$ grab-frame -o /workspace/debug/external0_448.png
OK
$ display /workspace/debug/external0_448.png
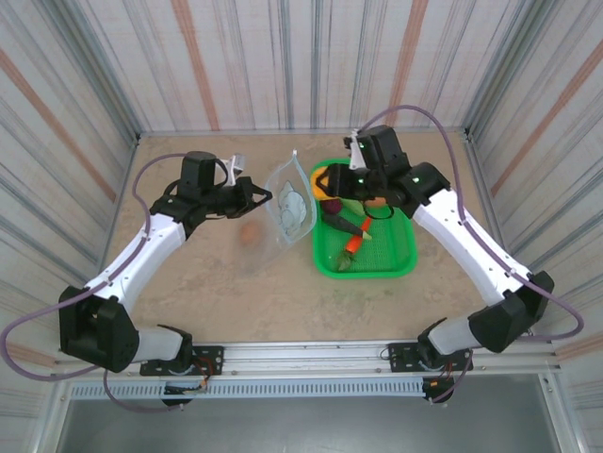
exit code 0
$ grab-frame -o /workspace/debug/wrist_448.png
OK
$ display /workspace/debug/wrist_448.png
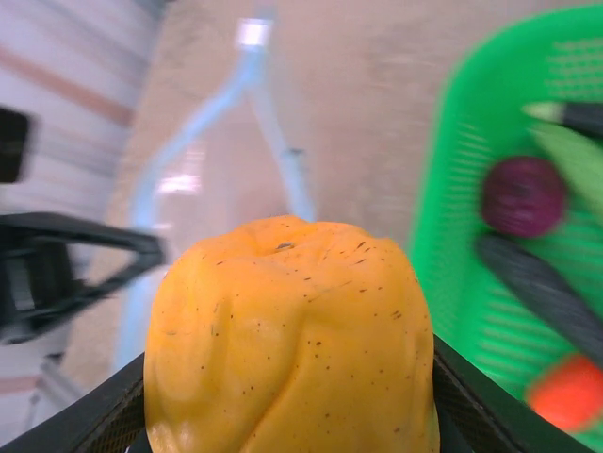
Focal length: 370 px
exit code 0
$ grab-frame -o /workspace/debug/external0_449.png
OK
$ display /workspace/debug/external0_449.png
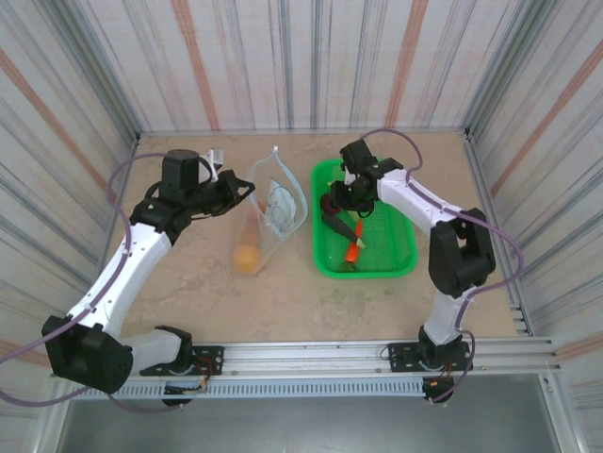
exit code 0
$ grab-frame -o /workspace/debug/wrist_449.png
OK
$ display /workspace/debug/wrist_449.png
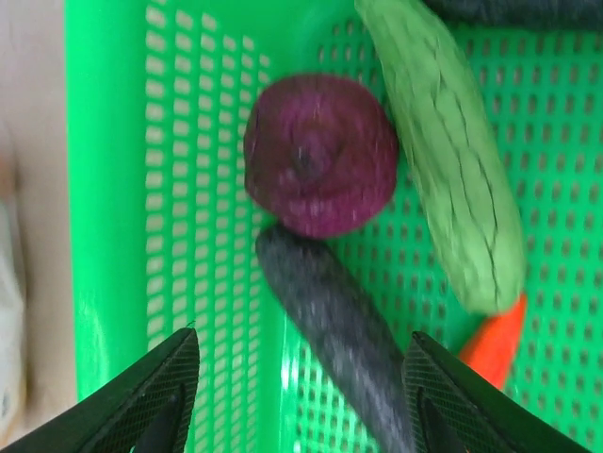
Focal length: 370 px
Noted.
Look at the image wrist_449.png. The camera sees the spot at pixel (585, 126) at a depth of 14.7 cm.
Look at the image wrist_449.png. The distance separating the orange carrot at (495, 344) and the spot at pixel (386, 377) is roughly 4.9 cm.
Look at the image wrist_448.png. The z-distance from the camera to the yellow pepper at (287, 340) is 6.5 cm.
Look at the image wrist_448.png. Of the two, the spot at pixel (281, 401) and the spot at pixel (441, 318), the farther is the spot at pixel (441, 318).
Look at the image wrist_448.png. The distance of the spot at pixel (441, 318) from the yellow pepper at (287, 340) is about 26.2 cm.
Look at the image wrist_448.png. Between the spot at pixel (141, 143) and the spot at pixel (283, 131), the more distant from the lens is the spot at pixel (141, 143).
